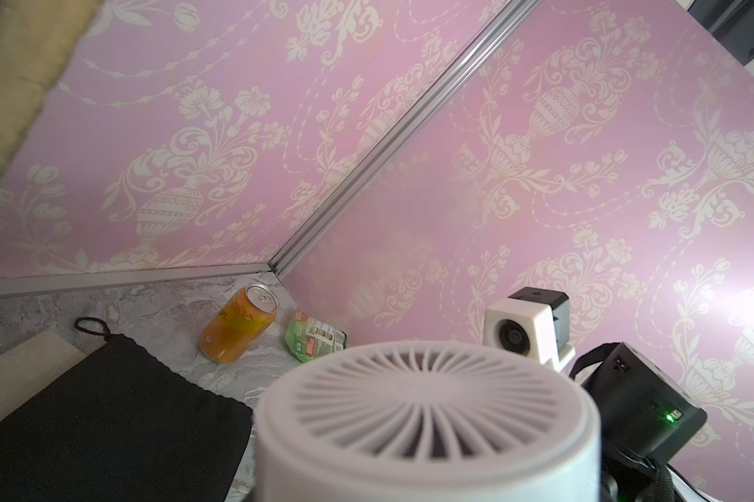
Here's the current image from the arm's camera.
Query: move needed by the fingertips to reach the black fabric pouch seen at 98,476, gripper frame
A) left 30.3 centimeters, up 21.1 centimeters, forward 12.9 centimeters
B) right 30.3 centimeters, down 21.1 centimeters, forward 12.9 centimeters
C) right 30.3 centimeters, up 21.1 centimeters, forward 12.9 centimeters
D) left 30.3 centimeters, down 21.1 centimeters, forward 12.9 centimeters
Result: D
